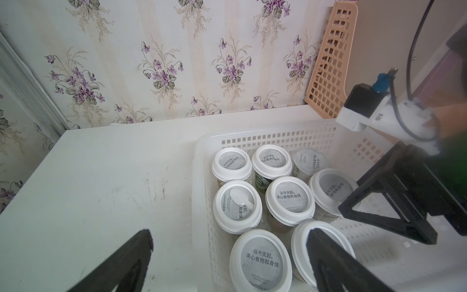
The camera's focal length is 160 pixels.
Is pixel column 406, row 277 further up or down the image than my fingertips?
down
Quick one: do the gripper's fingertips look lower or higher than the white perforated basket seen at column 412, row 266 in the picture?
higher
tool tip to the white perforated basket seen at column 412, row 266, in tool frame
right by 27.9cm, down by 18.1cm, forward by 8.2cm
